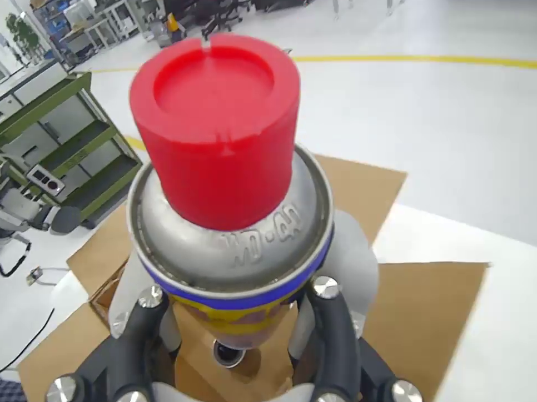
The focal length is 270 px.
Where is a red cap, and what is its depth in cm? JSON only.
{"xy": [216, 111], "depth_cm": 5.2}
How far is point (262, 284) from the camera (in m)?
0.075
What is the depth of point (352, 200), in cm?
30.7
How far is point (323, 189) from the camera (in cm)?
8.2
